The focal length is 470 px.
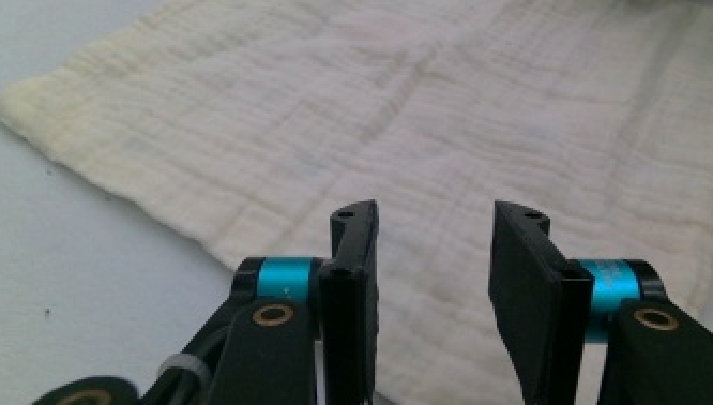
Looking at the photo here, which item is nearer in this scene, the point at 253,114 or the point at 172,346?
the point at 172,346

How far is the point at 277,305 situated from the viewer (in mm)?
73

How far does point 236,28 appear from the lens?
266 millimetres

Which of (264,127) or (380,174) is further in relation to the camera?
(264,127)

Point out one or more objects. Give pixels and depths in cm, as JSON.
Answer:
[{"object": "cloth", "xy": [450, 99], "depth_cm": 22.0}]

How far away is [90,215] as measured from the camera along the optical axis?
0.181 m

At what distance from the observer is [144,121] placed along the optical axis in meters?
0.215

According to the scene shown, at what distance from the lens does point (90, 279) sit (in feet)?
0.532

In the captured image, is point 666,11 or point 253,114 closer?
point 253,114

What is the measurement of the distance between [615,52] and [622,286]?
0.708 ft

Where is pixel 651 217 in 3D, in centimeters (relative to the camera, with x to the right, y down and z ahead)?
(11.4, 0.6, 17.1)

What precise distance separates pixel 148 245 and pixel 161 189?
26mm

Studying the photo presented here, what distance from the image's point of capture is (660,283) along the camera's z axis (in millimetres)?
74

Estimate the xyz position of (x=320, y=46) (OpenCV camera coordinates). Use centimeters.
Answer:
(-1.9, -8.3, 25.2)

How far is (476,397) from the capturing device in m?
0.131

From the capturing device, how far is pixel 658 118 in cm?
20.7

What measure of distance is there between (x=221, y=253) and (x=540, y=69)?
17.9 centimetres

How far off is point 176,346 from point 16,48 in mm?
207
